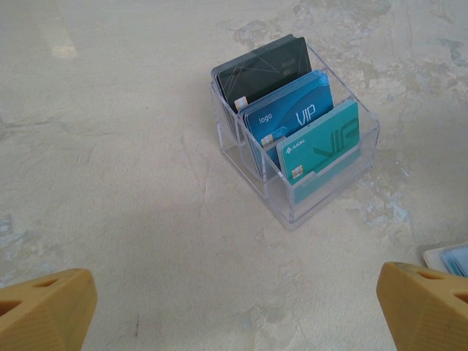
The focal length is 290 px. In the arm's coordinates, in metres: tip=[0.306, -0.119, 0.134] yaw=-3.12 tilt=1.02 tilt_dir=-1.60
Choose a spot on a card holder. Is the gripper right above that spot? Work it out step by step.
Card holder: pixel (316, 191)
Where the gripper would land: (219, 317)
Gap right in the image ≈ 0.078 m
Gap up in the image ≈ 0.094 m
Image right, in the arm's axes = (cos(yaw), sin(yaw)) = (cos(-3.12), sin(-3.12)) = (-1.000, -0.022)
Image up, in the arm's axes = (-sin(yaw), cos(yaw)) = (0.022, -1.000)
Move = gap right × image right + gap up × image up = 0.078 × (-1.000, -0.022) + 0.094 × (0.022, -1.000) = (-0.076, -0.096) m
New position = tip + move = (0.306, -0.119) + (-0.076, -0.096) = (0.230, -0.215) m
Length of the move = √((-0.076)² + (-0.096)²) = 0.122 m
Lined up (within 0.02 m)? 0.122 ≥ 0.02, so no
